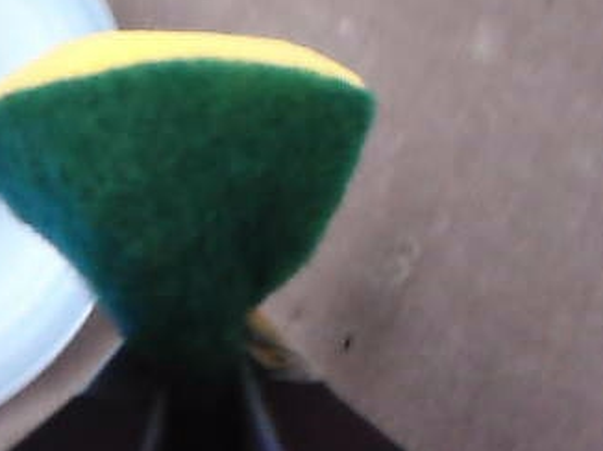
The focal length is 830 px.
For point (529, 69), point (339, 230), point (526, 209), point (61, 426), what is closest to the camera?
point (61, 426)

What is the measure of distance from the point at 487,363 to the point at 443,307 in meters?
0.029

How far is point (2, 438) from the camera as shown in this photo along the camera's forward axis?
31.4 centimetres

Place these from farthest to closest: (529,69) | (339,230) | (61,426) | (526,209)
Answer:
(529,69) → (526,209) → (339,230) → (61,426)

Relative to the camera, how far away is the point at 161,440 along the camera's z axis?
9.5 centimetres

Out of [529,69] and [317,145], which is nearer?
[317,145]

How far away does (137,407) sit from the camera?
0.309 ft

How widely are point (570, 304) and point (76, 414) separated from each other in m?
0.337

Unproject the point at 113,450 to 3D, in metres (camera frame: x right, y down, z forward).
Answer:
(-0.019, 0.023, 0.085)

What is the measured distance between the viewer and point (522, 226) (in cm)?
40.8

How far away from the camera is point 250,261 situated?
105 millimetres

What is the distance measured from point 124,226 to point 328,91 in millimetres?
31

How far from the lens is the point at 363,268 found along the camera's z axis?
37.8cm

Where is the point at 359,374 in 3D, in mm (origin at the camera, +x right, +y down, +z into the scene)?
(23, 61, 357)

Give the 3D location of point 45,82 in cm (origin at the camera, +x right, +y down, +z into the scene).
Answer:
(-3.1, -1.7, 9.7)

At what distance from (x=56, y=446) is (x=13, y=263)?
0.263 m

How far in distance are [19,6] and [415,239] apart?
20.8 centimetres

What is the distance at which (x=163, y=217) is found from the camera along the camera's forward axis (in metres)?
0.098

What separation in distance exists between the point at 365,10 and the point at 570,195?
0.139 meters

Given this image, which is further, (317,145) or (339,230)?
(339,230)

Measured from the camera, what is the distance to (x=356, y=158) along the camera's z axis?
11.2 centimetres

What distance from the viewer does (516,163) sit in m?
0.423
